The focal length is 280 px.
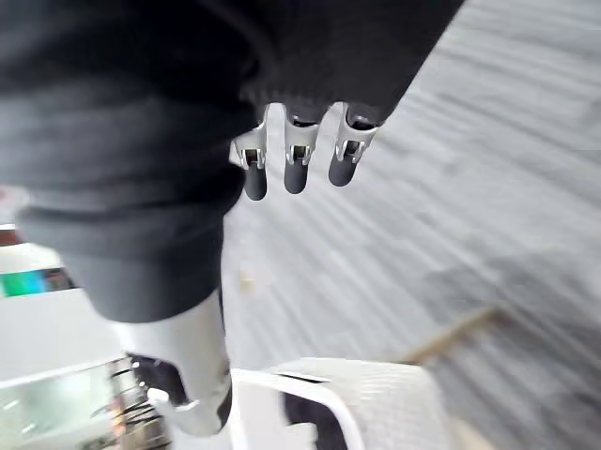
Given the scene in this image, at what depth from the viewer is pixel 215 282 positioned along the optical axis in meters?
0.073

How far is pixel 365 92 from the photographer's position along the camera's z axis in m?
0.074

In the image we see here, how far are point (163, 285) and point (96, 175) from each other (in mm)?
25

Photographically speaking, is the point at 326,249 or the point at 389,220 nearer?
the point at 389,220

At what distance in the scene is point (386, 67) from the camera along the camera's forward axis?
72 mm

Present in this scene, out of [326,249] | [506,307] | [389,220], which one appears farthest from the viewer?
[326,249]

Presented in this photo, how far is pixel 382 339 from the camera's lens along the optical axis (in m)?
0.882

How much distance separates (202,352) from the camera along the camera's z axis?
0.074 m

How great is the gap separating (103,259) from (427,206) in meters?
0.747

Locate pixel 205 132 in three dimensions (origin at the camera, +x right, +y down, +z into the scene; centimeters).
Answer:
(-1.6, -1.9, 5.1)

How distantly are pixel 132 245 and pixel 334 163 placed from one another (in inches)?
5.14

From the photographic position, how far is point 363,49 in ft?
0.216

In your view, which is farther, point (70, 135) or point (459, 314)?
point (459, 314)

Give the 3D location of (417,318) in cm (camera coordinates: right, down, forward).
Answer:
(33.3, 21.5, 76.2)

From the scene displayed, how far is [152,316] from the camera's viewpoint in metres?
0.063

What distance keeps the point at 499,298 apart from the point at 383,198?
0.367m

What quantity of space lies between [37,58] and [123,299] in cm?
4.4

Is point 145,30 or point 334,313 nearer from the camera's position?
point 145,30

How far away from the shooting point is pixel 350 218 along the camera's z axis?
3.038 ft

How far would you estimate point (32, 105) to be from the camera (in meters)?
0.040

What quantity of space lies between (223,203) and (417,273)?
30.37 inches

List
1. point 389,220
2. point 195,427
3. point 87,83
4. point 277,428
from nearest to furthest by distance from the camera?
point 87,83, point 195,427, point 277,428, point 389,220

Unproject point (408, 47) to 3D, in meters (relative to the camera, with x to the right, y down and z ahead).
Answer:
(0.029, -0.048, 0.070)
